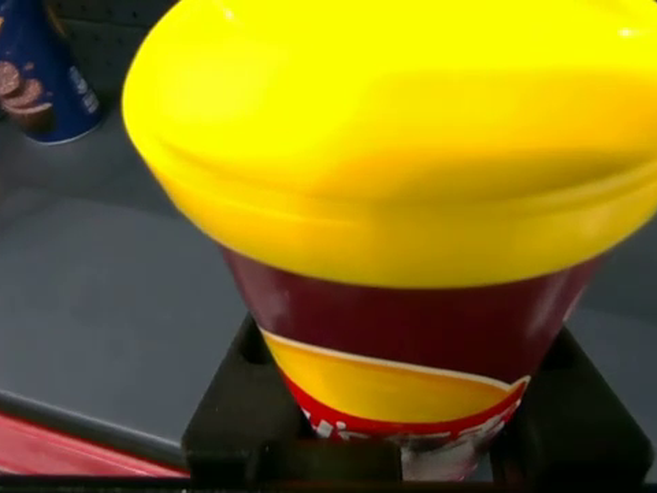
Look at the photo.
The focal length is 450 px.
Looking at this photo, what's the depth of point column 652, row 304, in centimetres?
25.5 cm.

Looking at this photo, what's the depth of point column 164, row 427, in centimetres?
22.0 cm.

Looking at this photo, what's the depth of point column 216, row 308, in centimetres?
26.5 cm.

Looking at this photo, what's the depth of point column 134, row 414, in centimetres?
22.4 cm.

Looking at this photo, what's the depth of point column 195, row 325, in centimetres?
25.8 cm.

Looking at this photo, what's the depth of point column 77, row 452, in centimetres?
22.0 cm.

